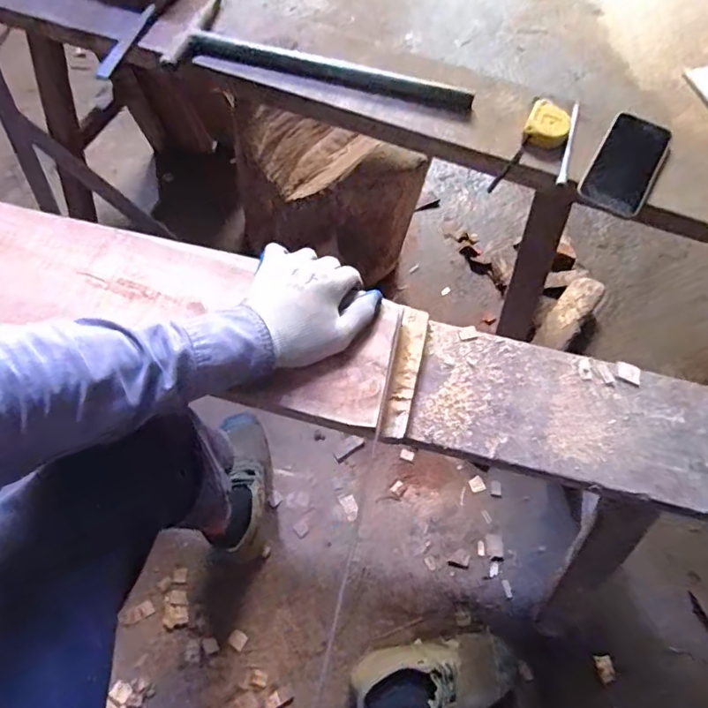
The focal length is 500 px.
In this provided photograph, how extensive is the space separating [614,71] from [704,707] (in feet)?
5.14

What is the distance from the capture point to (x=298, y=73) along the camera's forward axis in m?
0.69

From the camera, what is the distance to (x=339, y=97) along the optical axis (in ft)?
2.21

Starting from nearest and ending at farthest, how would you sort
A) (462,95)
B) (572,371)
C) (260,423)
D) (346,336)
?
(346,336) → (572,371) → (462,95) → (260,423)

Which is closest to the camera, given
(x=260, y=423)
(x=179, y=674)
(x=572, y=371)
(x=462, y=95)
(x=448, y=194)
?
(x=572, y=371)

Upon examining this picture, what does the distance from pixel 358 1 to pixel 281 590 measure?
5.651 feet

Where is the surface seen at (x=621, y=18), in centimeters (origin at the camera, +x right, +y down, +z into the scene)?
(87.0, -108.8, 162.5)

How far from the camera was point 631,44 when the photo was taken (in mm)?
1552

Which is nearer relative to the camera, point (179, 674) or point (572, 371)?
point (572, 371)

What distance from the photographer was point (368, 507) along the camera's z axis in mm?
901

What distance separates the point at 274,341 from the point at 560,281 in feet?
2.91

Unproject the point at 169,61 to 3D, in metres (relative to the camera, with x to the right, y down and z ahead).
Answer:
(-0.256, -0.406, 0.694)

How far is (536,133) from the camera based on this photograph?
63.7 cm

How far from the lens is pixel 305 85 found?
685 mm

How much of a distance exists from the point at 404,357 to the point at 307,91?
42.0 centimetres

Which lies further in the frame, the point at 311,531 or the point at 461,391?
the point at 311,531

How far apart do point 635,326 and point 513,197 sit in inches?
16.72

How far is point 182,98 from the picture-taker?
1209 mm

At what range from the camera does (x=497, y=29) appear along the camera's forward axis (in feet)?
5.12

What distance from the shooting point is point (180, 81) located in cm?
117.7

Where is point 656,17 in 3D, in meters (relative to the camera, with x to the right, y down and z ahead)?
(0.981, -1.093, 1.624)

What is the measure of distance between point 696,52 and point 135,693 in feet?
6.88

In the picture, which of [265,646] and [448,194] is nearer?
[265,646]
